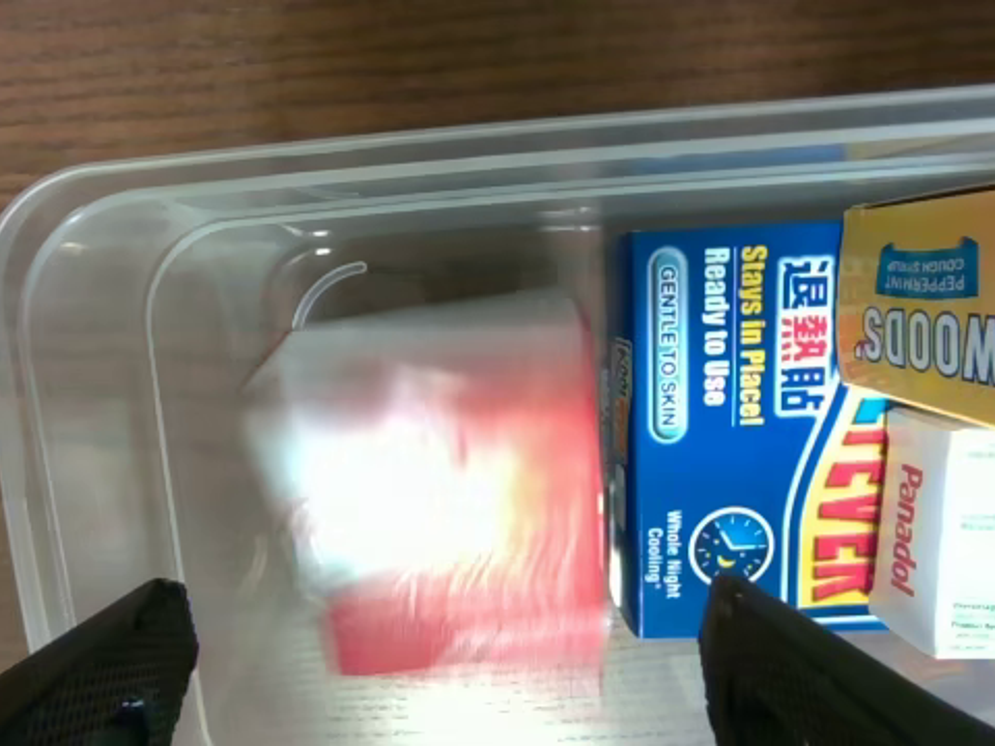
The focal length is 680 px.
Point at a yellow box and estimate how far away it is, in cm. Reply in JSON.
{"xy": [960, 328], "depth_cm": 11.8}
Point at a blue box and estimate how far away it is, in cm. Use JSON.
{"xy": [745, 438], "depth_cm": 16.0}
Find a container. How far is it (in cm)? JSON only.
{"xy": [160, 257], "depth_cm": 18.8}
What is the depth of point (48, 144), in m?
0.183
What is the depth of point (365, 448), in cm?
15.2
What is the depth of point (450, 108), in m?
0.178
